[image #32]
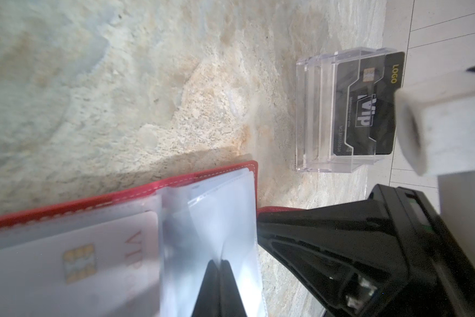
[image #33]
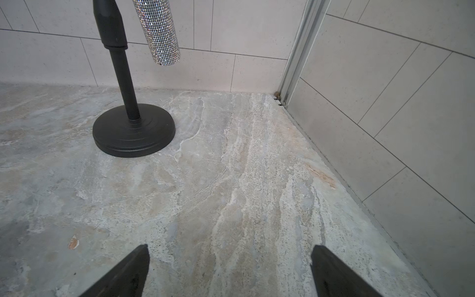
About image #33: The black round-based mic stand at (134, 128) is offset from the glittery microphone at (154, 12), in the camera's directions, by 5 cm to the left, 12 cm down and 5 cm forward.
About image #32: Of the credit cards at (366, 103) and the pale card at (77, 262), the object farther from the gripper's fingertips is the credit cards.
